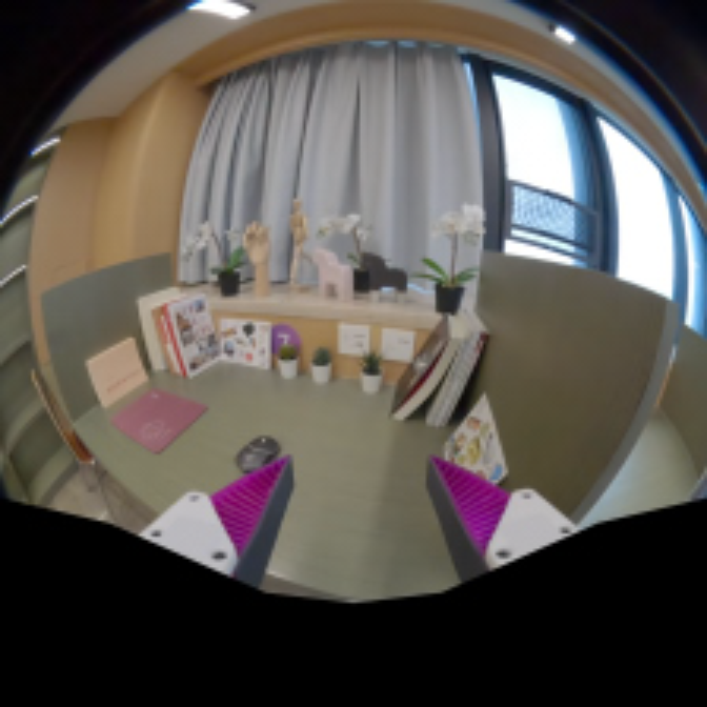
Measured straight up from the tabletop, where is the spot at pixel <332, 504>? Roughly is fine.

Its height is 0 cm.

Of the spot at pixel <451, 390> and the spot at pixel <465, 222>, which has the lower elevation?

It's the spot at pixel <451, 390>.

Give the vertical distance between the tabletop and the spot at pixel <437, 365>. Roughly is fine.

It's 15 cm up.

